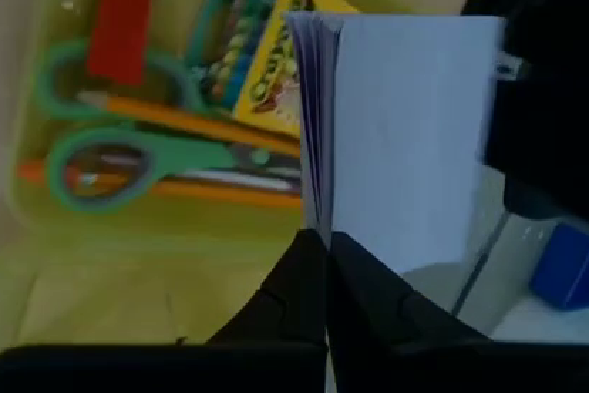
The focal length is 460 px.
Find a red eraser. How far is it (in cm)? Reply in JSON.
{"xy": [124, 7], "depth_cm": 19.5}
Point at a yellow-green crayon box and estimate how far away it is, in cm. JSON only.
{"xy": [269, 101], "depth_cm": 23.1}
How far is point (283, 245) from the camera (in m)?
0.294
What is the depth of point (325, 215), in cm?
10.7
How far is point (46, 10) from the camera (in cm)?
18.4
